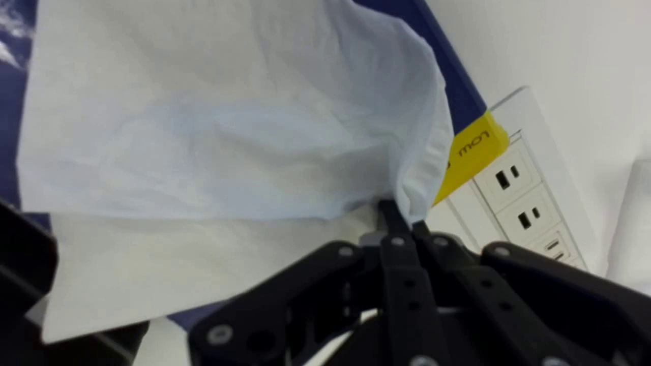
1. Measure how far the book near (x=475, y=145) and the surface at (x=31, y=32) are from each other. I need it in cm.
17.9 cm
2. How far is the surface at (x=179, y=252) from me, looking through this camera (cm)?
17.2 cm
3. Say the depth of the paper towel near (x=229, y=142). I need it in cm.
15.8 cm
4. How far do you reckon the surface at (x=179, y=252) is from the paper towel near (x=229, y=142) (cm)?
5.7 cm
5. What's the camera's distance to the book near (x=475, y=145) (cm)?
17.1 cm
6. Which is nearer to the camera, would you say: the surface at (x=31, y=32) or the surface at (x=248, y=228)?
the surface at (x=31, y=32)
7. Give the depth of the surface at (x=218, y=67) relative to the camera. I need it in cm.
15.2 cm
